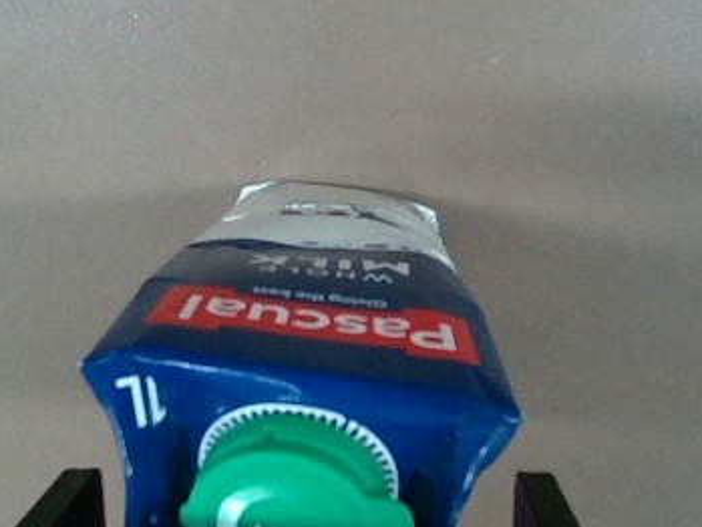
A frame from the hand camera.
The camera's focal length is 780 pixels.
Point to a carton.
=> (304,403)
